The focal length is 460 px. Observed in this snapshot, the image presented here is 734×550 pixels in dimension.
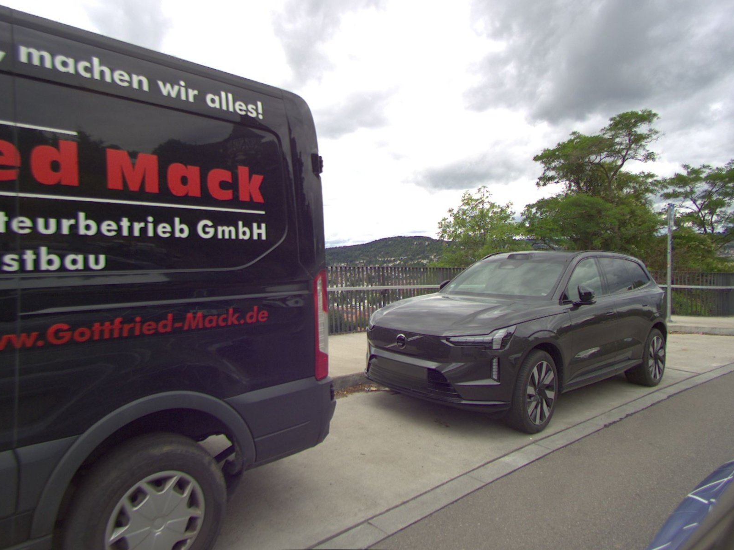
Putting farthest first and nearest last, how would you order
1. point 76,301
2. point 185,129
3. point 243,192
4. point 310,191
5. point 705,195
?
1. point 705,195
2. point 310,191
3. point 243,192
4. point 185,129
5. point 76,301

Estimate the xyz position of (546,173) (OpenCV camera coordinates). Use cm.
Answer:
(962, -530, 2524)

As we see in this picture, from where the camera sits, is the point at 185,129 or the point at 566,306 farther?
the point at 566,306

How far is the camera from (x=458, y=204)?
23520 millimetres

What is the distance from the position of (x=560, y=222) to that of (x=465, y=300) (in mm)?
18435

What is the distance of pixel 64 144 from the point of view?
1.71m

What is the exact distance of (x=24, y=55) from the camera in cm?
157

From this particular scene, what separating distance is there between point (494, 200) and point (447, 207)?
2.44m

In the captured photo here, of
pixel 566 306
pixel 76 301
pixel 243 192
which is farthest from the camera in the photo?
pixel 566 306

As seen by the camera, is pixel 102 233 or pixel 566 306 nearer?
pixel 102 233

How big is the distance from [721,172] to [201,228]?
29521 millimetres

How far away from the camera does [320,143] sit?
2.63 metres

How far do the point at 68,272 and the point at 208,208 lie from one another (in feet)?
2.16

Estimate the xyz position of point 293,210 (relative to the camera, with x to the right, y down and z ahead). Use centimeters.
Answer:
(-41, -34, 247)

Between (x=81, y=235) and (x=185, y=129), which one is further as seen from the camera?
(x=185, y=129)

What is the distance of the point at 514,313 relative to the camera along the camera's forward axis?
4379mm

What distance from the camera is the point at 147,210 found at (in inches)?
75.5

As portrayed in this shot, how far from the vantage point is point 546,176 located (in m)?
25.0

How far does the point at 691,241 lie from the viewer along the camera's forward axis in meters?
22.4

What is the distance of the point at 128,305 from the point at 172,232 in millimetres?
356

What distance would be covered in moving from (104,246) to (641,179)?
2916cm

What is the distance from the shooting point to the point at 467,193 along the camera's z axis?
23.2m

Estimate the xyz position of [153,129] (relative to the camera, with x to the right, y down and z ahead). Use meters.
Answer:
(-0.94, -0.62, 1.94)
